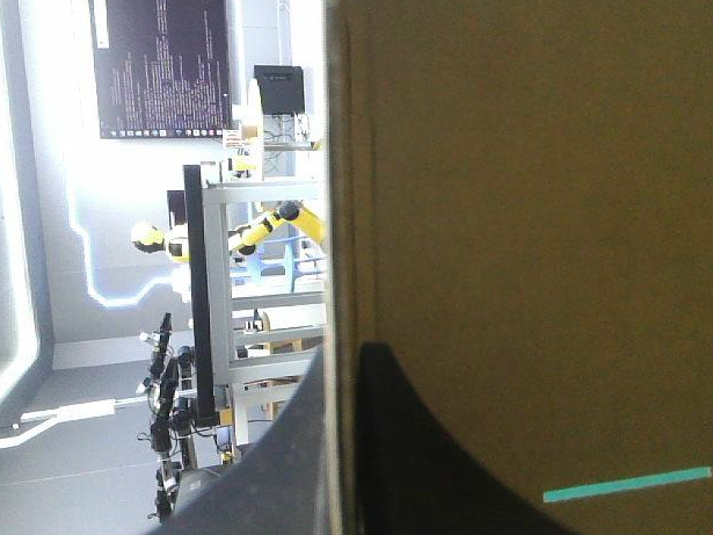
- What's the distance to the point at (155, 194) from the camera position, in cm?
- about 456 cm
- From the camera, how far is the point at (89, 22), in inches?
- about 166 in
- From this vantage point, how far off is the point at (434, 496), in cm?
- about 7 cm
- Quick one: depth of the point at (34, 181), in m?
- about 4.40 m
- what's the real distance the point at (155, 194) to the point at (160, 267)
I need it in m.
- about 0.59 m
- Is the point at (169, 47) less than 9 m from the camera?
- yes
